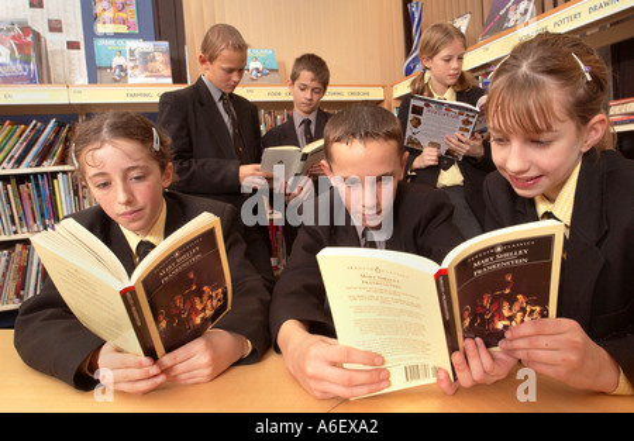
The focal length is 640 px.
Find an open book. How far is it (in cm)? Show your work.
Position in the image: (441, 297)
Endpoints: (334, 323), (560, 264)
Size in the image = sqrt((560 - 334)**2 + (323 - 264)**2) = 234 px
Real size ~ 24.8 cm
Distance = focal length * real size / size in the image = 640 * 24.8 / 234 = 67.8 cm
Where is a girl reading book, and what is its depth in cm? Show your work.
Position in the image: (123, 226)
Endpoints: (128, 113), (151, 389)
Size in the image = sqrt((151 - 128)**2 + (389 - 113)**2) = 277 px
Real size ~ 40.9 cm
Distance = focal length * real size / size in the image = 640 * 40.9 / 277 = 94.5 cm
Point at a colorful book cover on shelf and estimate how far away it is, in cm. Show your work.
Position in the image: (148, 62)
Endpoints: (127, 44), (171, 81)
Size in the image = sqrt((171 - 127)**2 + (81 - 44)**2) = 57 px
Real size ~ 21.5 cm
Distance = focal length * real size / size in the image = 640 * 21.5 / 57 = 241.4 cm
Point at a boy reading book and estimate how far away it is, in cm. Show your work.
Position in the image: (352, 224)
Endpoints: (307, 390), (392, 117)
Size in the image = sqrt((392 - 307)**2 + (390 - 117)**2) = 286 px
Real size ~ 44.1 cm
Distance = focal length * real size / size in the image = 640 * 44.1 / 286 = 98.7 cm
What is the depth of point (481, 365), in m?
0.700
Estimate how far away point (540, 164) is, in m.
0.815
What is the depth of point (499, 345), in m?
0.717
